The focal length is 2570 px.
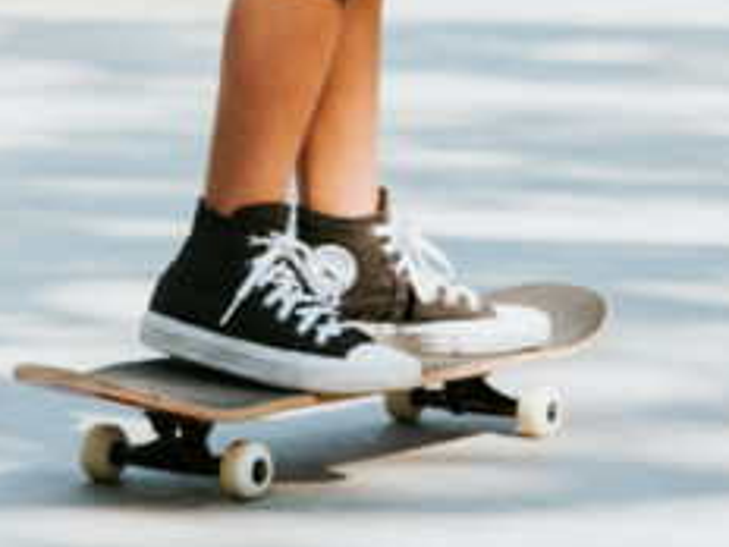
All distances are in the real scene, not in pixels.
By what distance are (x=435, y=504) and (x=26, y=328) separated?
1393 mm

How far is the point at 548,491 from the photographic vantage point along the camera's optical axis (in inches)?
123

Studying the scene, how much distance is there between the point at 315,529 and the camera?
291 centimetres

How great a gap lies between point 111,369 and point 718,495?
773 millimetres

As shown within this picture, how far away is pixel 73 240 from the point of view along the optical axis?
527 centimetres

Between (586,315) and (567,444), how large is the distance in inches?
12.1

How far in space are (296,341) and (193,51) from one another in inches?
265

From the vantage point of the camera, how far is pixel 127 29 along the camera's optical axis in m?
10.7

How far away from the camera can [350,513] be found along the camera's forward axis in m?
3.00

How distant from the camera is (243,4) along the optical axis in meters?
3.23

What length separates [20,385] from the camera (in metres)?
3.80

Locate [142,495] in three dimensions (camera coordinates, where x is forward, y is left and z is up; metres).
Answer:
(3.11, 0.27, -0.27)

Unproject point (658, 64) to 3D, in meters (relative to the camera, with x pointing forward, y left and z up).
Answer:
(9.46, -1.08, 0.77)

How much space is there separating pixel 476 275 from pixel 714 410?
127 cm

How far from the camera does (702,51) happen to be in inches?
391

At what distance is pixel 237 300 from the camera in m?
3.21

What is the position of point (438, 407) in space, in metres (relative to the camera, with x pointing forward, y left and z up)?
(3.59, -0.10, -0.19)
